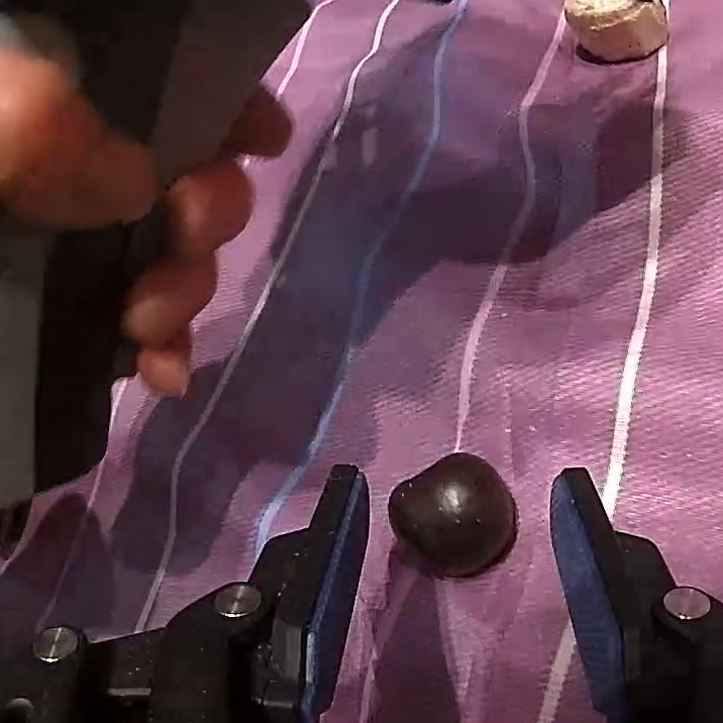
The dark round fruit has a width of 2.7 centimeters.
